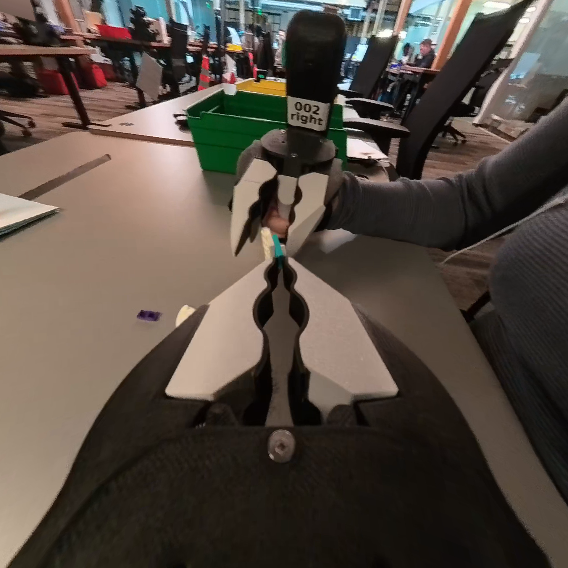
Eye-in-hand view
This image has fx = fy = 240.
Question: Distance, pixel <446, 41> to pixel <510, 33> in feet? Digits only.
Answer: 18.2

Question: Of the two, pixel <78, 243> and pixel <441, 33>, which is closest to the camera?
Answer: pixel <78, 243>

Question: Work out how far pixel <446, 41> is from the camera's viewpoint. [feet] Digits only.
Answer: 13.9

